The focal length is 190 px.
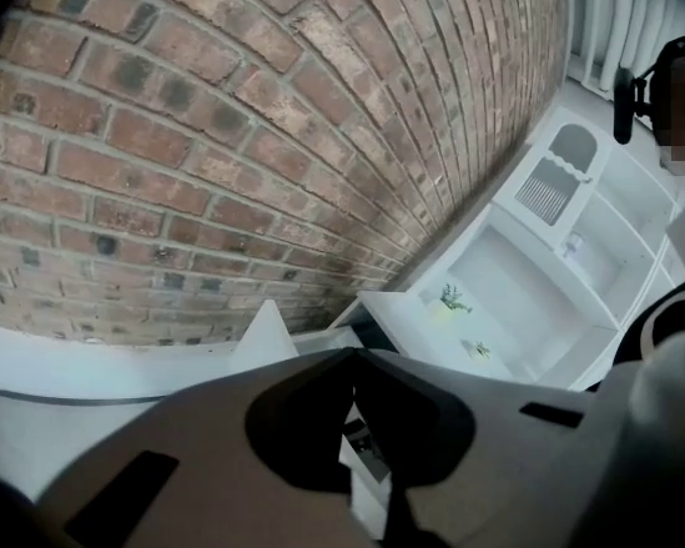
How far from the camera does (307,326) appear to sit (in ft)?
2.621

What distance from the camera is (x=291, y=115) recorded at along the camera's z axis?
8.35 inches

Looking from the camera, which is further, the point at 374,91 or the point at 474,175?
the point at 474,175

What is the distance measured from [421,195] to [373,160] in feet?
0.866

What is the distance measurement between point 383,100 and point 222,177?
30.0 centimetres

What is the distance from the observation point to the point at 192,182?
209 mm

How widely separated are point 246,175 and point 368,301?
0.380 meters

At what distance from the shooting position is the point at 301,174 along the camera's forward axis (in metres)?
0.294

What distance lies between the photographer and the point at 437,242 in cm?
87.4

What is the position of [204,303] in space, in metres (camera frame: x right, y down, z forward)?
(-0.321, 0.074, 0.386)

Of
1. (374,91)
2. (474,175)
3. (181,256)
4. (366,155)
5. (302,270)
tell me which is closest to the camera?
(374,91)

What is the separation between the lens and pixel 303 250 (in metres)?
0.444

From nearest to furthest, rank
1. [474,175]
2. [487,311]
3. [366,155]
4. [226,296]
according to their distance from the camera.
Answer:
[366,155]
[226,296]
[474,175]
[487,311]

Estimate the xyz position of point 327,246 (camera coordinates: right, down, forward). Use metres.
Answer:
(-0.039, -0.071, 0.480)

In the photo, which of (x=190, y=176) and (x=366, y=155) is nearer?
(x=190, y=176)

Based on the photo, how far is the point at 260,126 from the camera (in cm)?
20.4

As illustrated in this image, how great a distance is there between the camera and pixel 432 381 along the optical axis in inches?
2.66

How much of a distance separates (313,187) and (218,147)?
175 millimetres

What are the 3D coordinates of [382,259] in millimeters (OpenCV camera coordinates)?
(154, -57, 714)

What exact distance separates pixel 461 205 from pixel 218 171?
3.098 ft

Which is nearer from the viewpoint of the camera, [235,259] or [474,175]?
[235,259]

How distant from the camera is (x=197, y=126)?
161mm

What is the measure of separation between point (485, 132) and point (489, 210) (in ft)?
0.987
